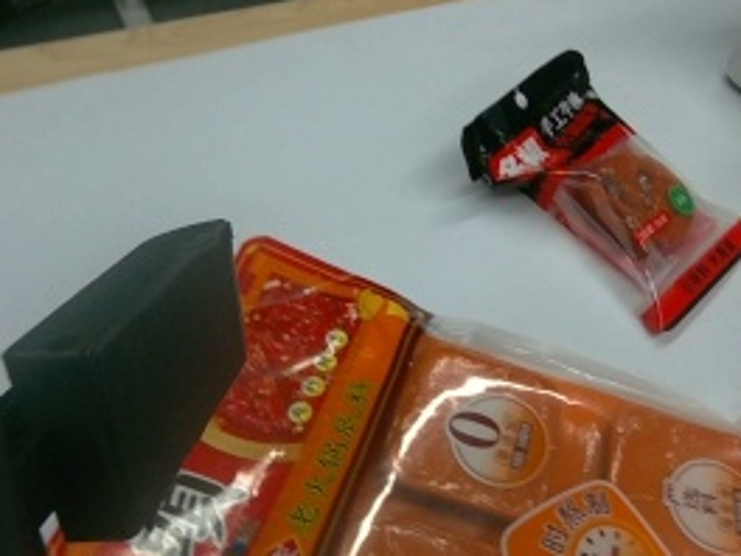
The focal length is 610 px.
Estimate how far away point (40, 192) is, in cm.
28.5
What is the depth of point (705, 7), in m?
0.515
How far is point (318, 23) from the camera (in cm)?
42.7
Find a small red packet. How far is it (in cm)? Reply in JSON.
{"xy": [551, 147], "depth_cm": 33.4}
